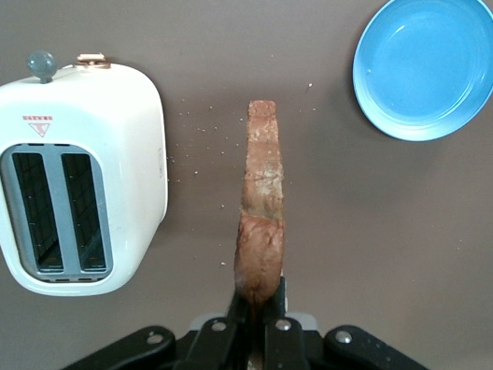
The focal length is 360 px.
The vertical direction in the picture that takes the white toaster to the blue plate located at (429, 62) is up.
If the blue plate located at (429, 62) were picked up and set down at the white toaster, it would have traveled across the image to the left.
